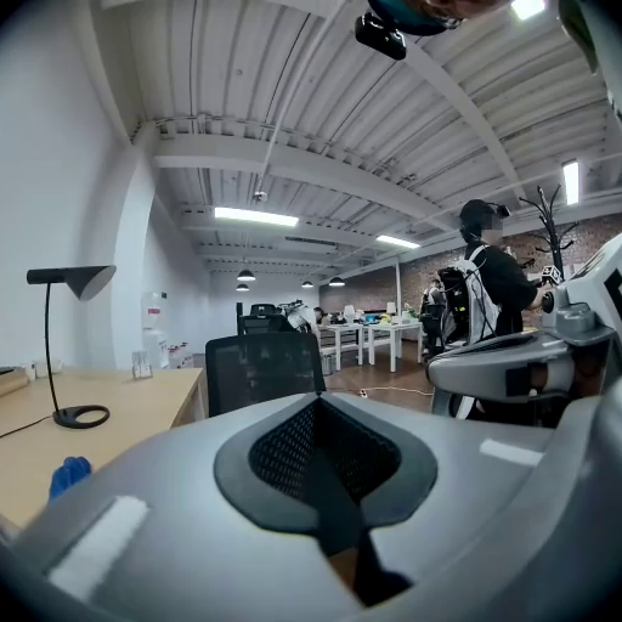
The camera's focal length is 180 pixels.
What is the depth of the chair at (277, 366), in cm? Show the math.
Physical span ≈ 47.7 cm
Endpoints: (208, 378), (320, 360)
Span in pixels = √((320 − 208)² + (378 − 360)²) = 113 px
Distance = focal length × physical span / span in pixels = 180 × 47.7 / 113 = 76.0 cm
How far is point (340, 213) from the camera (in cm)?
353.5
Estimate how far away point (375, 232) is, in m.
4.510
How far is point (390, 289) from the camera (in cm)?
530.7
